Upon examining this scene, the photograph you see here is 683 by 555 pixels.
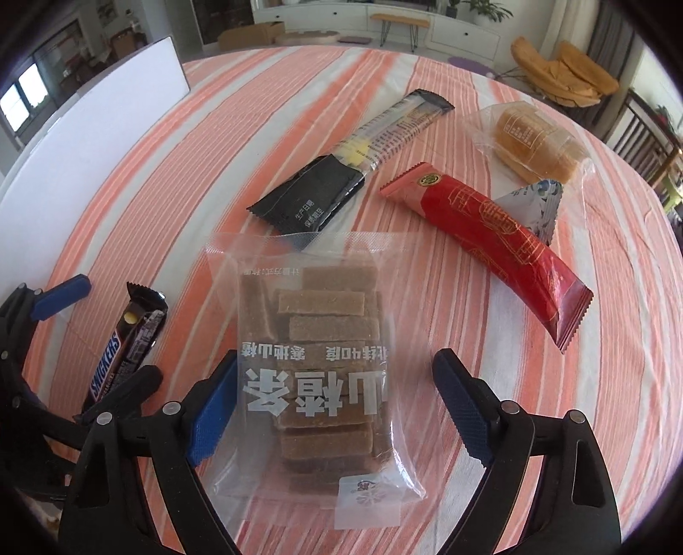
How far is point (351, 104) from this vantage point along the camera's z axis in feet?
0.665

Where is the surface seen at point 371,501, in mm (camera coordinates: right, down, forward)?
(15, 99, 87)

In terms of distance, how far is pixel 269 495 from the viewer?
0.293 feet

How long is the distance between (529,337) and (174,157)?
11.80 inches

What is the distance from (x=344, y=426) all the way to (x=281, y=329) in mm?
44

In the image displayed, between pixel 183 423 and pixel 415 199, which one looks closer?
pixel 183 423

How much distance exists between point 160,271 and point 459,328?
0.175 meters

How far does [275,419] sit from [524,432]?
0.085m

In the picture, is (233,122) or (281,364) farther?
(233,122)

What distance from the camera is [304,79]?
23.4cm

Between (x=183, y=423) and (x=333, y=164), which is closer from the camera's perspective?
(x=183, y=423)

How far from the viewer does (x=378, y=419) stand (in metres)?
0.089

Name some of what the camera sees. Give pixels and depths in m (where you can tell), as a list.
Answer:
- white box [98,141]
- black packet [316,201]: 0.137 m

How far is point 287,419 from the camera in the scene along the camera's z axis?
3.40 inches

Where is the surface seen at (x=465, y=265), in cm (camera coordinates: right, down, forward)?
(7.1, -0.9, 13.4)

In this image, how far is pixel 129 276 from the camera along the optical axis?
0.137m

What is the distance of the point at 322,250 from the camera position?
14.0 cm

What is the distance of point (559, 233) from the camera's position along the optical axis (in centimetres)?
14.4
